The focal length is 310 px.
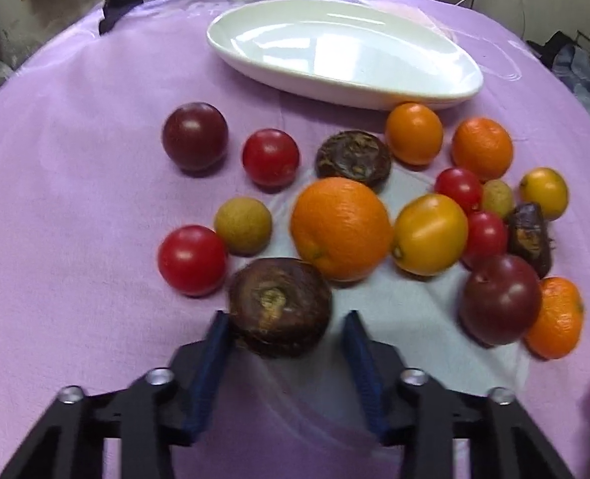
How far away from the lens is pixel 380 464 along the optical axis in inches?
3.73

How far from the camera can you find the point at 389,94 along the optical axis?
0.541 ft

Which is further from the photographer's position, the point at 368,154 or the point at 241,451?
the point at 368,154

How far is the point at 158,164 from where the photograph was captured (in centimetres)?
17.3

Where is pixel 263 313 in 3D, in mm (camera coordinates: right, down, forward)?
(-11, 27, 109)

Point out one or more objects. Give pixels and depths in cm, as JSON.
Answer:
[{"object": "yellow tomato", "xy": [430, 235], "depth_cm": 12.1}, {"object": "white oval dish", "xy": [341, 85], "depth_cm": 16.4}]

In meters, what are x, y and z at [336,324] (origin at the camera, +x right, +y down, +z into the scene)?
(0.018, 0.037, 0.128)

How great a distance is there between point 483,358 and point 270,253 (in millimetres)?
117

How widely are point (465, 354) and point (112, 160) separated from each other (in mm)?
235

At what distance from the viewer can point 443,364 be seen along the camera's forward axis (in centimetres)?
11.8

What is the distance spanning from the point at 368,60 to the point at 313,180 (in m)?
0.17

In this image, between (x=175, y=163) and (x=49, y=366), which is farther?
(x=175, y=163)

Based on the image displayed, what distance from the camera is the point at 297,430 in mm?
103

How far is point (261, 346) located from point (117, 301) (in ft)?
0.24

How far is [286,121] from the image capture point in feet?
0.65

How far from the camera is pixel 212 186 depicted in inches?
6.52

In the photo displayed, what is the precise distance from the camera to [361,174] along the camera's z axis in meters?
0.16

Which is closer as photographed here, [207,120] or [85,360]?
[85,360]
